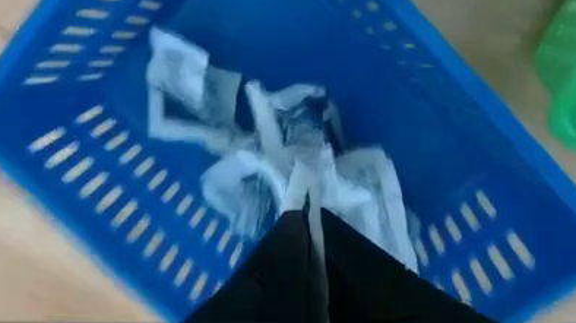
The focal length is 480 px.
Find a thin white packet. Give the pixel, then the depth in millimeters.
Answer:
[310, 209], 107 millimeters

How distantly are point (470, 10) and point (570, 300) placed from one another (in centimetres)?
12.0

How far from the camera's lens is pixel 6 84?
4.93 inches

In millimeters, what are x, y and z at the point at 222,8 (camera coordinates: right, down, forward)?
(-23, -54, 163)

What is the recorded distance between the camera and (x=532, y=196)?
14.5cm

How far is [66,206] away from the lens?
0.450 ft

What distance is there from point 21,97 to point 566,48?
153mm

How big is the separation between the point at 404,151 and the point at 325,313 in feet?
0.330

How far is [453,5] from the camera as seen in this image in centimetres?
15.9

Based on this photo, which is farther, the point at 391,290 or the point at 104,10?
the point at 104,10

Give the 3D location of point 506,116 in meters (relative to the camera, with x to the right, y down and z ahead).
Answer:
(0.051, -0.011, 0.114)

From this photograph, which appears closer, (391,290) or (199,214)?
(391,290)

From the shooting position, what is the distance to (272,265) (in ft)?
0.249

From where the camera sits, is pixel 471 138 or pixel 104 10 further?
pixel 471 138

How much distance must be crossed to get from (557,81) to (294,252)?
3.27 inches

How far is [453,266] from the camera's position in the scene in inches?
6.34

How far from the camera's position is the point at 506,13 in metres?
0.159

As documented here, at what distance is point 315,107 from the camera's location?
16.8 cm
